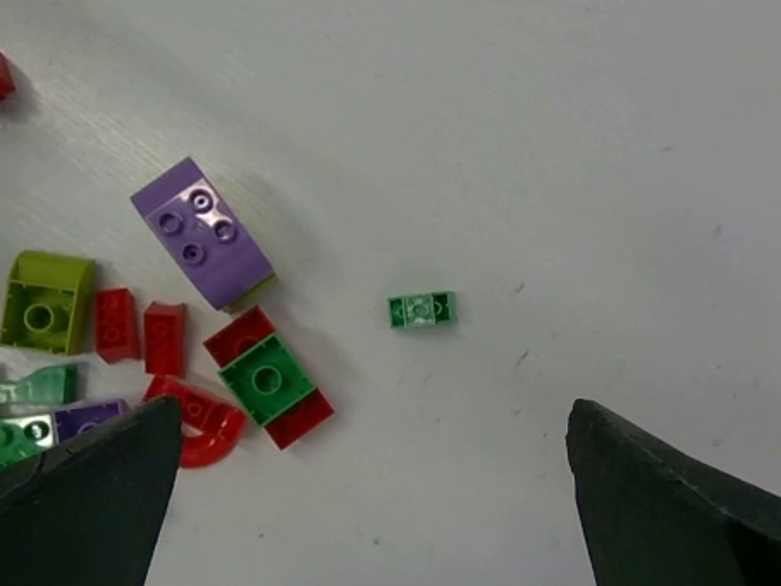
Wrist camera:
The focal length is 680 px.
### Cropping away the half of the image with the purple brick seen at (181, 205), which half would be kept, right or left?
right

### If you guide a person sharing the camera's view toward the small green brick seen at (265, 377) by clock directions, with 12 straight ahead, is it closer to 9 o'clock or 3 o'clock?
9 o'clock

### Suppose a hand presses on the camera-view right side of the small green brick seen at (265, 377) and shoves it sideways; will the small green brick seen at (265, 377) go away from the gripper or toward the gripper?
away from the gripper

